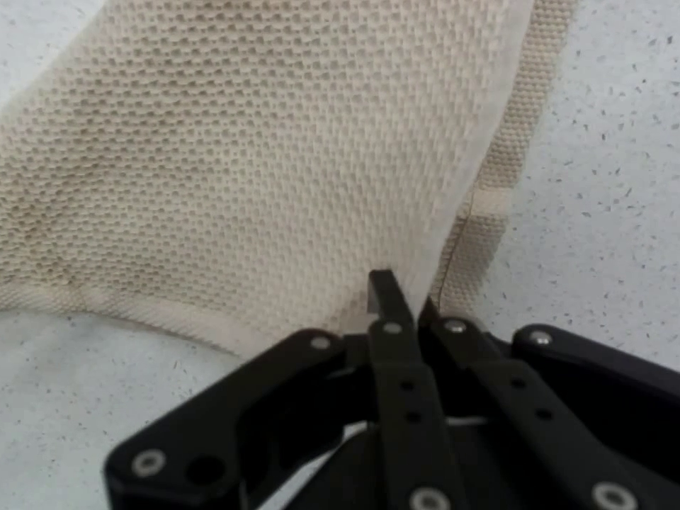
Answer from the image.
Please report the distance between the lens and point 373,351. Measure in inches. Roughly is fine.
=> From the viewpoint of this photo, point 373,351 is 5 in away.
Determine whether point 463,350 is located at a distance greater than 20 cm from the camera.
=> No.
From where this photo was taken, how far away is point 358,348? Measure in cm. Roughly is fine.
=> Point 358,348 sits 13 cm from the camera.
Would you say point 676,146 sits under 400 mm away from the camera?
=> Yes.
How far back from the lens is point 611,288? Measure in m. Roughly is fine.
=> Point 611,288 is at a depth of 0.27 m.
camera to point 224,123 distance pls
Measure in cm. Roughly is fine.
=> Seen from the camera, point 224,123 lies at a depth of 22 cm.
